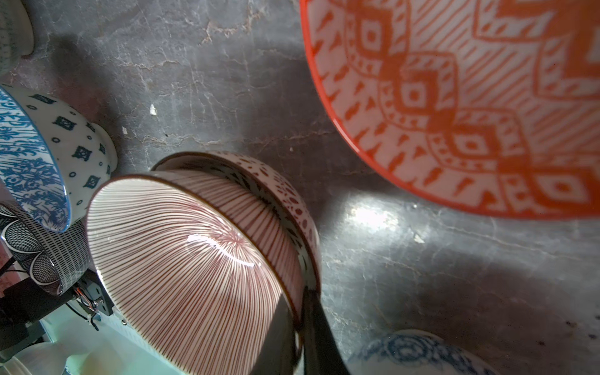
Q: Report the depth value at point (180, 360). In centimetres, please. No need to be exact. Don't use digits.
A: twelve centimetres
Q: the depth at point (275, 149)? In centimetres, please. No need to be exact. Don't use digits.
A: fifteen centimetres
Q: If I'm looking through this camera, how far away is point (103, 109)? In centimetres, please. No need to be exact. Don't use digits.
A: twenty centimetres
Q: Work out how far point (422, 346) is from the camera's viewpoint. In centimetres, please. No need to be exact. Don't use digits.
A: eleven centimetres
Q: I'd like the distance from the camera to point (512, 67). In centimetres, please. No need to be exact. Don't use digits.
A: eight centimetres
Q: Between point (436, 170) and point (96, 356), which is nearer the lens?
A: point (436, 170)
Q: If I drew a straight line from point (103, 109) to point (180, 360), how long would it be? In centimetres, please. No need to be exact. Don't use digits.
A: twenty-one centimetres
